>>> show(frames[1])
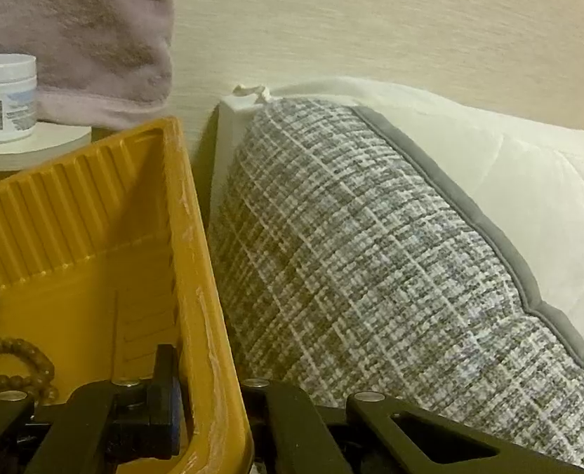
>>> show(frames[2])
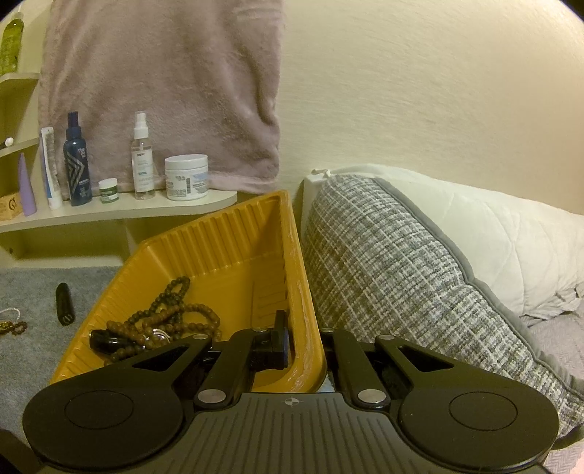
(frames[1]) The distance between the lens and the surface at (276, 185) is 0.29 metres.
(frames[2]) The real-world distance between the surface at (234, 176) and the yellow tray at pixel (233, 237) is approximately 0.12 metres.
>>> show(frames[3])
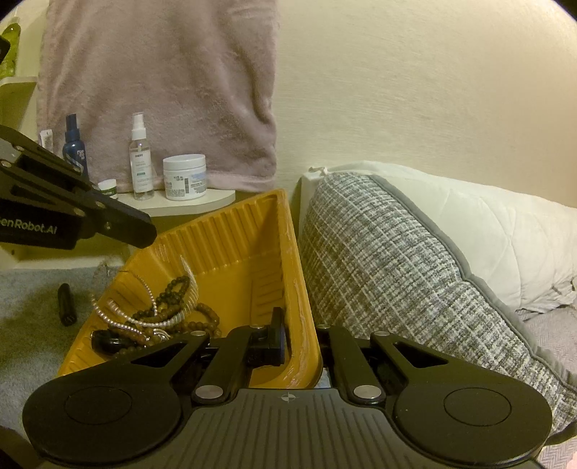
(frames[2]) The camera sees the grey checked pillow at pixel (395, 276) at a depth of 0.21 metres.
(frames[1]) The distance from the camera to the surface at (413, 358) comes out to 0.21 metres.
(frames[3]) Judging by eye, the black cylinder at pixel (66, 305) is 0.25 metres from the camera.
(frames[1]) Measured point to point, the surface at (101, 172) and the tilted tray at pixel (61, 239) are 0.05 metres apart.
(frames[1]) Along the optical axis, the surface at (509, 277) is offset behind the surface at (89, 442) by 0.16 metres.
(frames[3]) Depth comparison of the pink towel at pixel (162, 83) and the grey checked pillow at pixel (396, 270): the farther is the pink towel.
